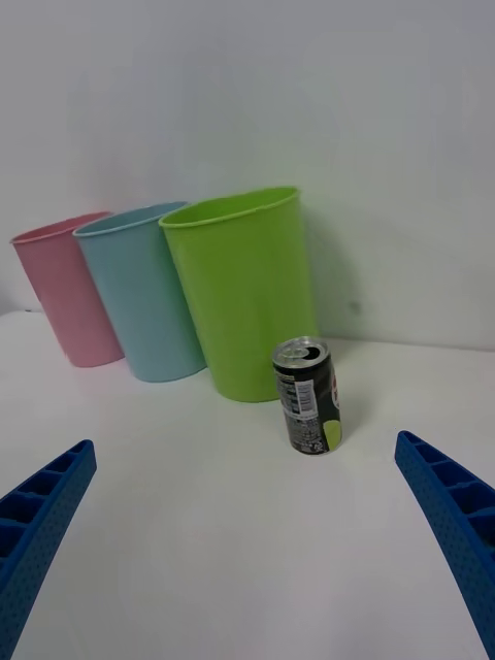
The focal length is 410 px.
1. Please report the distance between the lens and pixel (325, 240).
Somewhere near 52 cm.
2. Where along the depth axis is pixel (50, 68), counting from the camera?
The depth is 62 cm.
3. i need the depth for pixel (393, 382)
Close to 46 cm.
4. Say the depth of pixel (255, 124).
It's roughly 50 cm from the lens.
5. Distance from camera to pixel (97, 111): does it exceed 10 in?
yes
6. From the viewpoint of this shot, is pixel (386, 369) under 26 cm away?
no
